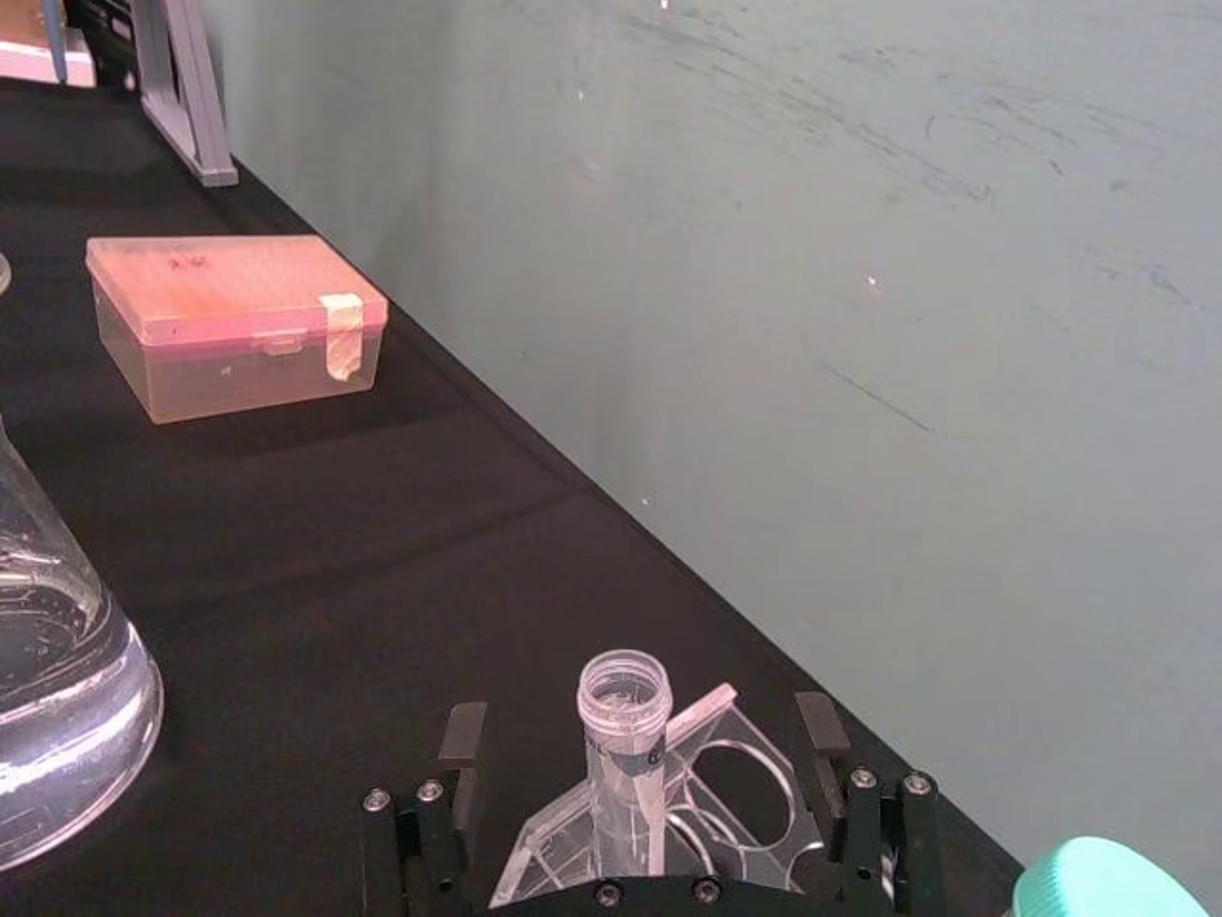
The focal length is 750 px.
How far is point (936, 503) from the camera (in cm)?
64.5
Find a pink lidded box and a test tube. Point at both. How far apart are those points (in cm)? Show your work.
Pink lidded box: pixel (231, 323), depth ≈ 33.8 cm
Test tube: pixel (627, 734), depth ≈ 14.2 cm
Difference across the image ≈ 20.8 cm
Depth difference = 33.8 - 14.2 = 19.6 cm
Straight-line distance = √(difference across the image² + depth difference²) = √(20.8² + 19.6²) = 28.6 cm
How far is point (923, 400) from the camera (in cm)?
63.0
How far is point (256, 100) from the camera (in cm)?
131.6
